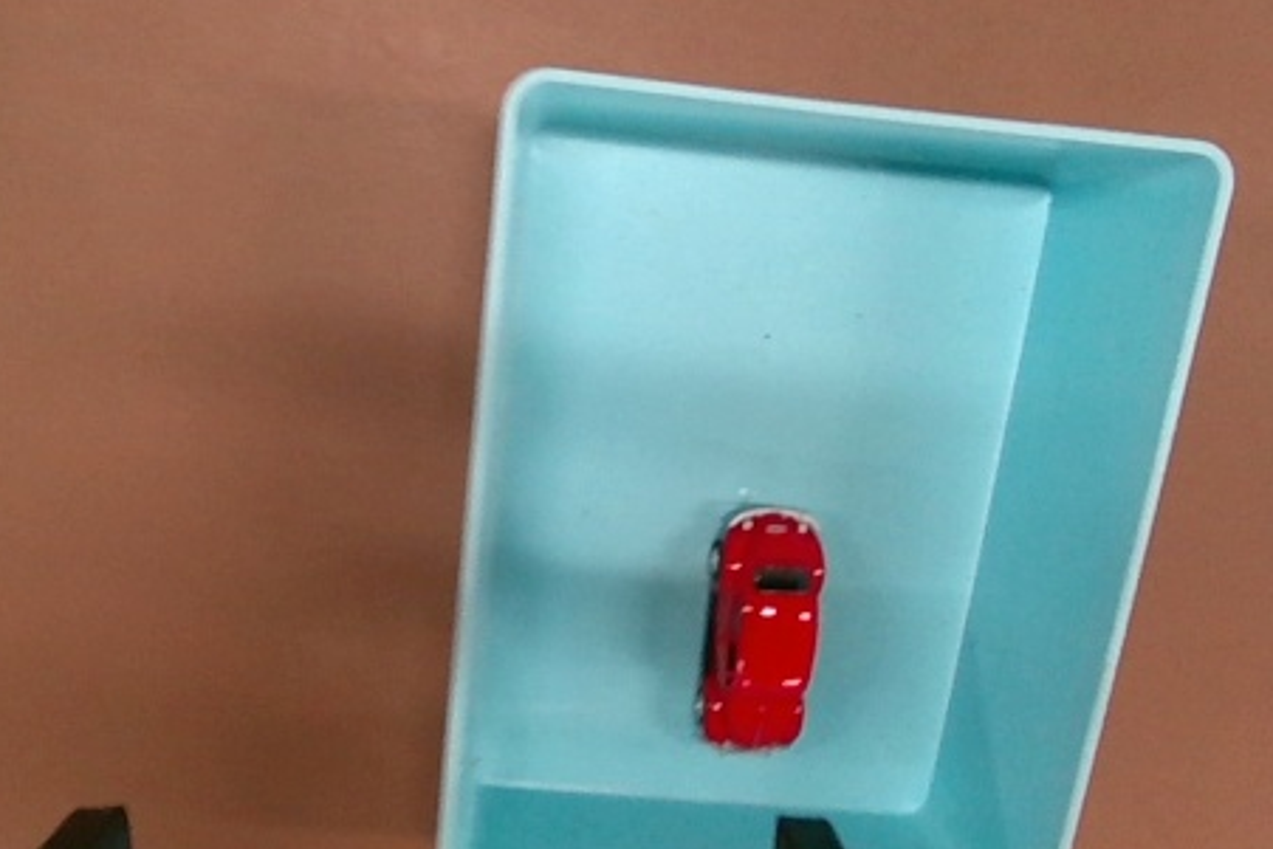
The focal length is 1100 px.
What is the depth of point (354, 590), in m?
0.484
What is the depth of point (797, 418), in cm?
47.3
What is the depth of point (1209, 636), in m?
0.503
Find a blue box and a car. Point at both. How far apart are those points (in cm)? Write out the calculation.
Blue box: at (896, 322), depth ≈ 46.4 cm
Car: at (769, 568), depth ≈ 44.6 cm
Difference in the image plane ≈ 11.8 cm
Depth difference = 46.4 - 44.6 = 1.8 cm
Distance = sqrt(difference in the image plane^2 + depth difference^2) = sqrt(11.8^2 + 1.8^2) = 11.9 cm
